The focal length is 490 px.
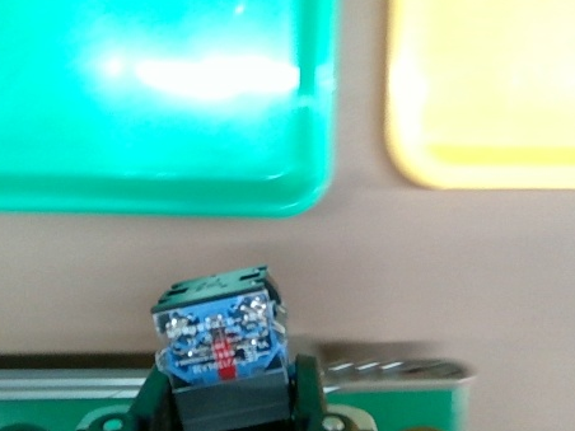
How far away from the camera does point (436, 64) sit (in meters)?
0.311

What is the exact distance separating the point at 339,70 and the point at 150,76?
0.116 metres

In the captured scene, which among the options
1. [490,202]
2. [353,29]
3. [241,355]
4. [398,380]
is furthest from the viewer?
[490,202]

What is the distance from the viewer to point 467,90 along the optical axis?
0.316m

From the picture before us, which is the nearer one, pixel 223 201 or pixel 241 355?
pixel 241 355

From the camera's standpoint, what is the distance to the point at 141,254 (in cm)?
31.4

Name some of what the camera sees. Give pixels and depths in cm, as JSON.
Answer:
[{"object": "yellow tray", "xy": [536, 40], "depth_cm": 31.5}]

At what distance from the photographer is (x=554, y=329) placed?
1.158 feet

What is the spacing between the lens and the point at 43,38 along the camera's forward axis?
28.4 centimetres

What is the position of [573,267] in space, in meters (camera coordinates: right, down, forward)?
(0.198, 0.036, 0.346)

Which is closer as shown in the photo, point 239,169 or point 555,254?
point 239,169

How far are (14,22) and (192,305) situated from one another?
0.795ft

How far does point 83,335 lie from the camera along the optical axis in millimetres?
318

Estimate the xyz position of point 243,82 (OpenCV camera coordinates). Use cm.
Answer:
(-2.7, -8.2, 30.0)

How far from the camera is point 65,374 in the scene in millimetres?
271

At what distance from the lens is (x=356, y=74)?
12.11 inches

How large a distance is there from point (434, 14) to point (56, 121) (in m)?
0.241

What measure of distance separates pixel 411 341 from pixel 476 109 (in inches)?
6.33
